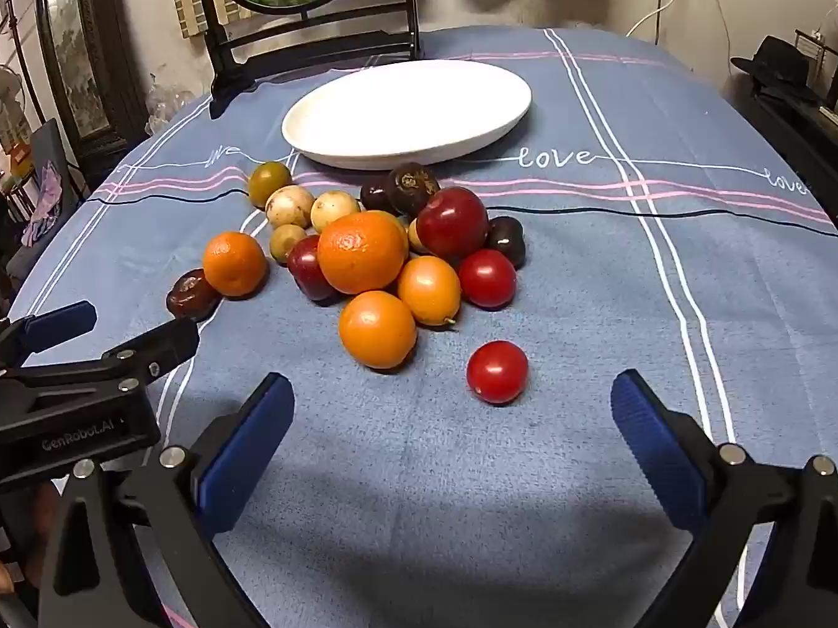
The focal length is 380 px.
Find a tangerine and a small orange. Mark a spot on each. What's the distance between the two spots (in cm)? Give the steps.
Tangerine: at (364, 248), depth: about 18.3 cm
Small orange: at (378, 330), depth: about 17.6 cm
Offset across the image: about 3.9 cm
Depth offset = 18.3 - 17.6 = 0.7 cm
Straight-line distance = sqrt(offset across the image^2 + depth offset^2) = sqrt(3.9^2 + 0.7^2) = 4.0 cm
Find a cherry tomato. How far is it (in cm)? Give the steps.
Location: (498, 366)
Edge pixels: (497, 341), (497, 405)
Size in the image = 405 - 341 = 64 px
Real size: about 3.0 cm
Distance from the camera = focal length * real size / size in the image = 380 * 3.0 / 64 = 17.8 cm
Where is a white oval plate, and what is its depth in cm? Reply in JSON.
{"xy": [422, 111], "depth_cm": 39.5}
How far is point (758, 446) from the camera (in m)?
0.130
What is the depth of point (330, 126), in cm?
38.5
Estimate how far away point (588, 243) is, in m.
0.241
